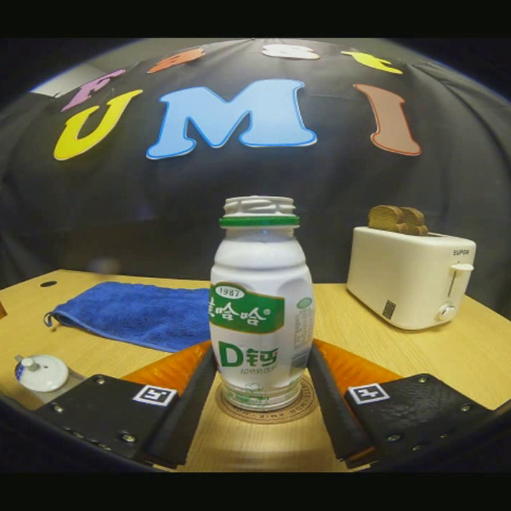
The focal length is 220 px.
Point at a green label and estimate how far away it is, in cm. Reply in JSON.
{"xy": [244, 311], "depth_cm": 9.9}
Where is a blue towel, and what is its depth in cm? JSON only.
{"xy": [152, 316], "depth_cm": 28.4}
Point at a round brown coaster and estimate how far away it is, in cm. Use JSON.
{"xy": [301, 407], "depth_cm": 14.1}
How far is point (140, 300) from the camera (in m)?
0.318
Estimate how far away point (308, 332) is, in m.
0.116
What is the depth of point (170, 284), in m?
0.451
